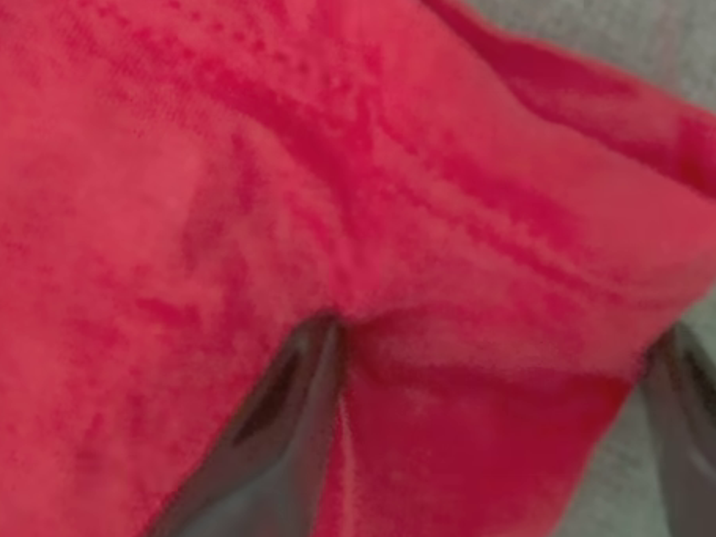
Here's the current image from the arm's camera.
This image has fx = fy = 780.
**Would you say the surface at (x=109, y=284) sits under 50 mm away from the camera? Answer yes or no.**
no

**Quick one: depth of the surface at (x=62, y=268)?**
113 mm

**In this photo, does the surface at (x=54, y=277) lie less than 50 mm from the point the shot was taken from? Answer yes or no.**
no

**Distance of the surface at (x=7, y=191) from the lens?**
113 mm

